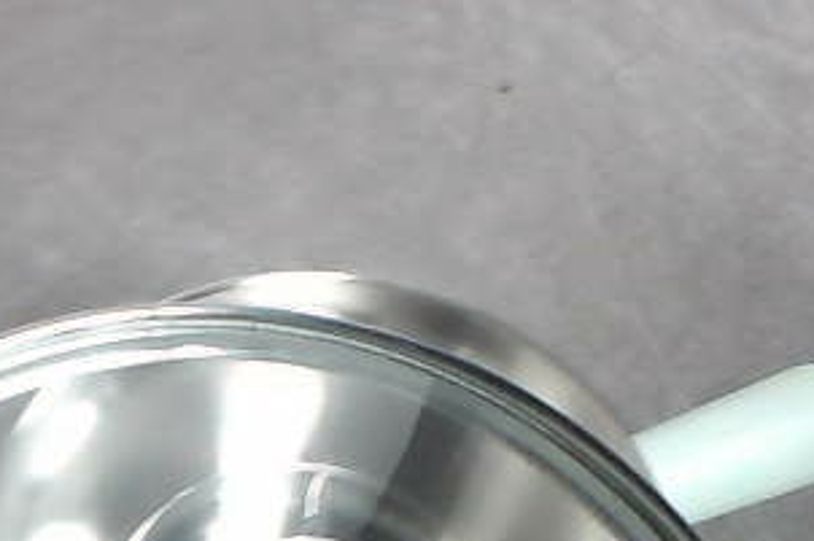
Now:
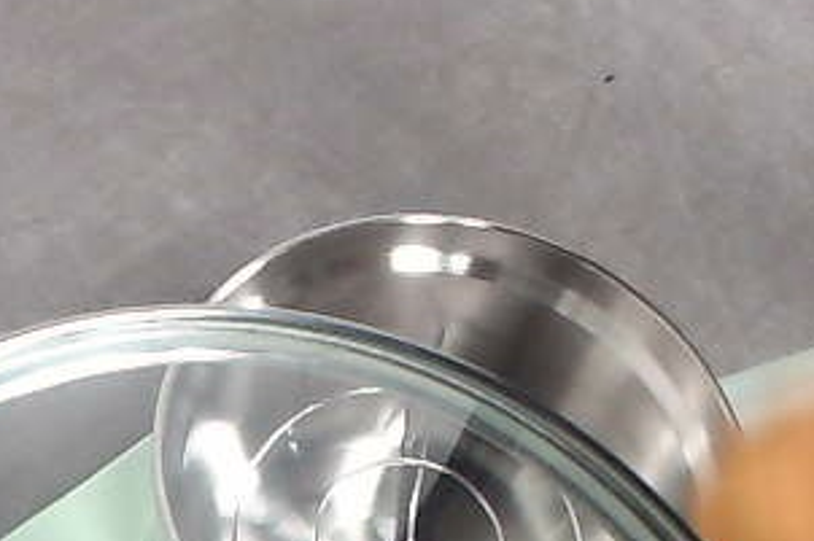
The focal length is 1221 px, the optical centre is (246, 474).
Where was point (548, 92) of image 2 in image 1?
[440, 107]
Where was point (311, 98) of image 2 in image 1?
[182, 130]
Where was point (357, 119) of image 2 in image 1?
[234, 150]
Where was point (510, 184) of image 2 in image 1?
[405, 210]
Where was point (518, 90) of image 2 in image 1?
[408, 106]
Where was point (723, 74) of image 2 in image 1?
[625, 75]
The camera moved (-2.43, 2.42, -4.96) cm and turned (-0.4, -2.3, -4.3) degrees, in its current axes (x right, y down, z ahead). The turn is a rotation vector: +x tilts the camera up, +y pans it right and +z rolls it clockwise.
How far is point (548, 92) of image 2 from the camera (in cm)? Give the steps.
Match in image 1: (440, 107)
Lens distortion: small
Corrected for the turn = (440, 107) rotated by (0.4, 2.3, 4.3) degrees = (519, 112)
Shift in x = 519 - 548 = -29 px
Pixels from centre = 519 - 246 = 273 px
Depth = (focal length * move right - pixels from centre * move ahead) / shift = (1221 * (-2.43) - 273 * (-4.96)) / (-29) = (-2967.03 - (-1354.08)) / (-29) = -1612.95 / (-29) = 55.6 cm
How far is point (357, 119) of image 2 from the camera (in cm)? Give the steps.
Match in image 1: (234, 150)
Lens distortion: small
Corrected for the turn = (234, 150) rotated by (0.4, 2.3, 4.3) degrees = (308, 142)
Shift in x = 308 - 357 = -49 px
Pixels from centre = 308 - 246 = 62 px
Depth = (focal length * move right - pixels from centre * move ahead) / shift = (1221 * (-2.43) - 62 * (-4.96)) / (-49) = (-2967.03 - (-307.52)) / (-49) = -2659.51 / (-49) = 54.3 cm
